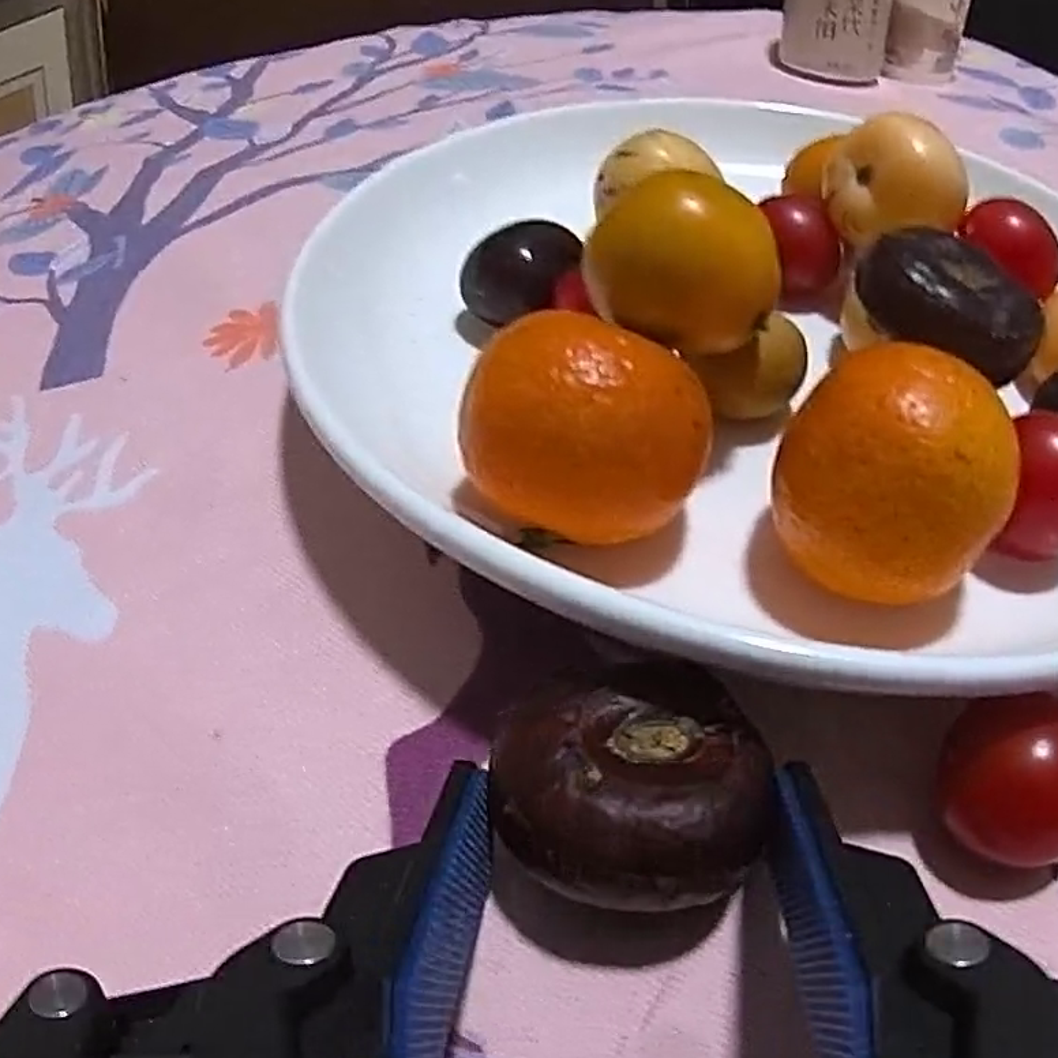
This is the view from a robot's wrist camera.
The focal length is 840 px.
Does the dark wrinkled fruit located at (627, 786) fail to be farther from the lens than the dark purple fruit located at (514, 269)? Return JSON.
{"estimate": "yes"}
If someone said the red tomato located at (1021, 779) is to the right of the dark wrinkled fruit located at (627, 786) in this photo, would they be wrong? Return JSON.
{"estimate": "no"}
Would the dark purple fruit located at (514, 269) have a smaller row number than the dark wrinkled fruit located at (627, 786) in an image array where row 0 is the top? Return JSON.
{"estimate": "yes"}
Compared with the dark purple fruit located at (514, 269), does the red tomato located at (1021, 779) need the focus ring turned more toward infinity? Return JSON.
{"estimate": "no"}
Answer true or false: the dark purple fruit located at (514, 269) is to the right of the red tomato located at (1021, 779). Return JSON.
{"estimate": "false"}
